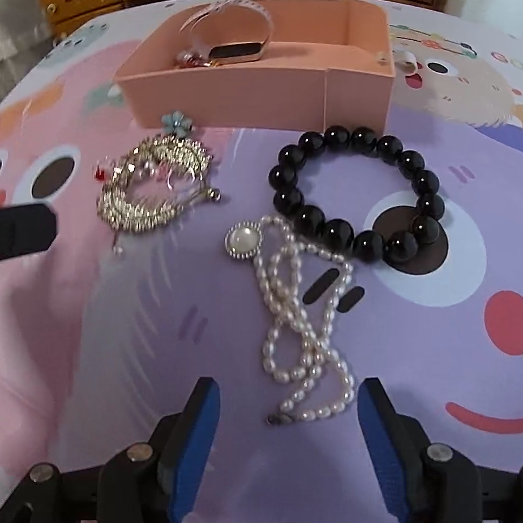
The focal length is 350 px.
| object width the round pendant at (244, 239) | 1.9 cm |
